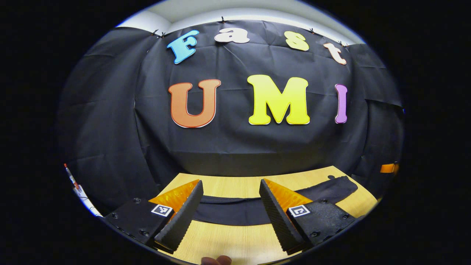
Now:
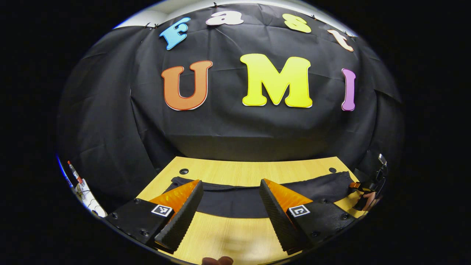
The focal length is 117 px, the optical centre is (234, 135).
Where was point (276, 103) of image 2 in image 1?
[278, 121]
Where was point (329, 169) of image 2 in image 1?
[328, 176]
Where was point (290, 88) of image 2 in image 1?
[291, 107]
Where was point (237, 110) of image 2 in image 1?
[243, 129]
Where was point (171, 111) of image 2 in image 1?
[178, 128]
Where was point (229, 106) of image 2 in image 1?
[236, 125]
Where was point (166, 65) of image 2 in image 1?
[174, 80]
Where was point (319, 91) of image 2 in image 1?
[315, 108]
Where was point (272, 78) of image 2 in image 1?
[275, 98]
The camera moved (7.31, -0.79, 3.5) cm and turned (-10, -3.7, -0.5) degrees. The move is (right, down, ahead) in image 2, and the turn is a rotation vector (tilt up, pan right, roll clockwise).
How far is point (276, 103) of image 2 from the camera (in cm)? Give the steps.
In image 1: (278, 121)
Lens distortion: too large to triangulate
Depth by eye ≈ 49.9 cm
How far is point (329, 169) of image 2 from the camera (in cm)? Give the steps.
In image 1: (328, 176)
Lens distortion: too large to triangulate
Depth by eye ≈ 47.9 cm
